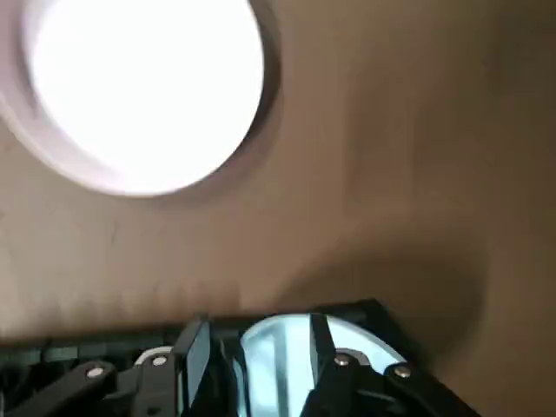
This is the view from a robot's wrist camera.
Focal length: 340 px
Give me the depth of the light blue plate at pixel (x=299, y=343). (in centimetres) approximately 28 centimetres
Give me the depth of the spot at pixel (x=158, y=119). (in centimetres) approximately 26 centimetres
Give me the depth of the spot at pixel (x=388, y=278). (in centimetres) approximately 32 centimetres
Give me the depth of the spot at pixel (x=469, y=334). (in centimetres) approximately 35 centimetres
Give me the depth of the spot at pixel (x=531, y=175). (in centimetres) approximately 32 centimetres
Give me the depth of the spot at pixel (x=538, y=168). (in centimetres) approximately 32 centimetres
